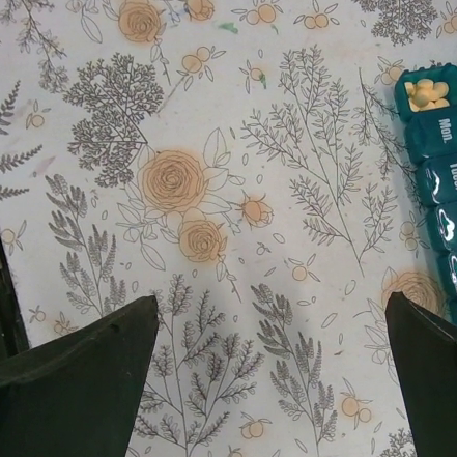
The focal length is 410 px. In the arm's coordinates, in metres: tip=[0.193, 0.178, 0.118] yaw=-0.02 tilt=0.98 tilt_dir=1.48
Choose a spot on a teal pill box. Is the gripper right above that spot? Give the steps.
Teal pill box: at (447, 178)
Going straight down, the gripper lands at: (257, 301)
Error right in the picture ≈ 0.113 m
Error up in the picture ≈ 0.074 m
Picture right, in the arm's axes = (cos(yaw), sin(yaw)) = (cos(-0.02), sin(-0.02)) = (1.000, -0.020)
Picture up, in the arm's axes = (-sin(yaw), cos(yaw)) = (0.020, 1.000)
Move = error right * picture right + error up * picture up = 0.113 * (1.000, -0.020) + 0.074 * (0.020, 1.000) = (0.114, 0.072) m
Goal = tip + move = (0.193, 0.178) + (0.114, 0.072) = (0.307, 0.250) m
Length of the move = sqrt(0.114^2 + 0.072^2) = 0.135 m
Lined up (within 0.02 m)? 0.135 >= 0.02, so no
